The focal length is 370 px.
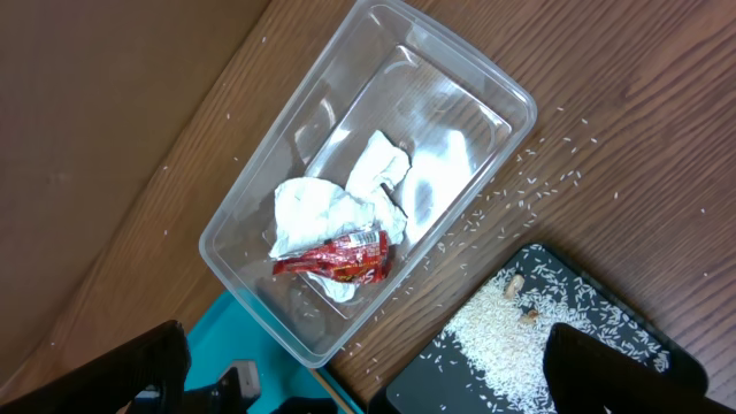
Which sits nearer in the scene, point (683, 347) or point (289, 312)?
point (683, 347)

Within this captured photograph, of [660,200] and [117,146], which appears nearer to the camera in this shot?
[660,200]

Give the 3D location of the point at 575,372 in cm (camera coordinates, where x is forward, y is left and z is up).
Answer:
(8.1, -4.6, -3.7)

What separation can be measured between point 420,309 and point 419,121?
8.31 inches

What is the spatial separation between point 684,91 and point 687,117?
2.4cm

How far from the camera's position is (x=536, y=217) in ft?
1.24

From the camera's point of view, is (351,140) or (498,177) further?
(351,140)

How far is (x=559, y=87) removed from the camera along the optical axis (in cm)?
36.4

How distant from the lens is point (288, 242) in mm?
441

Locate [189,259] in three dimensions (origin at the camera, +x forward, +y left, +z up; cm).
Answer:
(53.1, 25.1, -7.7)

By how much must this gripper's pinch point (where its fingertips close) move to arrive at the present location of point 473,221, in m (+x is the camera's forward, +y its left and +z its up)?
(0.303, -0.116, 0.018)

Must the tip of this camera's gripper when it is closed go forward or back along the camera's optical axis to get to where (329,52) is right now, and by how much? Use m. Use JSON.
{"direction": "forward", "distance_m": 0.245}

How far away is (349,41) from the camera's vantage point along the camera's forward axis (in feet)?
1.13

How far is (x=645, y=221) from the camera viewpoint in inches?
13.65

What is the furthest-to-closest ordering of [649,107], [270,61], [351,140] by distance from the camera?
[270,61] > [351,140] > [649,107]

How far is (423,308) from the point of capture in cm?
42.0

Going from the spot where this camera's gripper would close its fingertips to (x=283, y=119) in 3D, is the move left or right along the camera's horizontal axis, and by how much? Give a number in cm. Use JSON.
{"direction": "left", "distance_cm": 7.8}

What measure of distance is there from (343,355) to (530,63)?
0.39m

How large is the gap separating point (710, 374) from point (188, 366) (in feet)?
1.47

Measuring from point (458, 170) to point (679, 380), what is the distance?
27.8 cm

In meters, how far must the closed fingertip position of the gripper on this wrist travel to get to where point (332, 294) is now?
0.36

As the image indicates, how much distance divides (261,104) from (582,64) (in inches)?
14.32

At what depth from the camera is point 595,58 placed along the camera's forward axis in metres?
0.35

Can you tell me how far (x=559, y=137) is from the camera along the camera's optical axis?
1.203 feet

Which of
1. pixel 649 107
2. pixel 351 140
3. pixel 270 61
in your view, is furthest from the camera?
pixel 270 61

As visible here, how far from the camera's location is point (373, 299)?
438mm

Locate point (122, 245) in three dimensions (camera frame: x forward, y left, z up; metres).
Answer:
(0.573, 0.375, -0.062)
